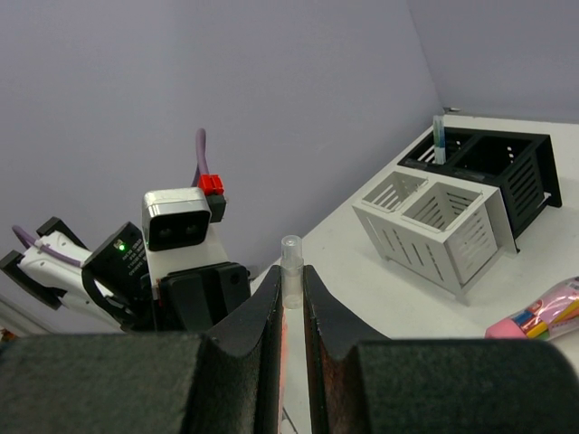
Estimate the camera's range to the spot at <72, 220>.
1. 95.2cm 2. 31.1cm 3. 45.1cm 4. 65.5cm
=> 4
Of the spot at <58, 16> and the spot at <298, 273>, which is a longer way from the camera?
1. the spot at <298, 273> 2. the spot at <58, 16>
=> 2
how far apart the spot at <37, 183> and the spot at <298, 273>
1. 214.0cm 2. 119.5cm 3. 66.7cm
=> 3
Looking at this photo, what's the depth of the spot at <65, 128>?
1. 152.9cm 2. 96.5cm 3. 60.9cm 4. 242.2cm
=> 3
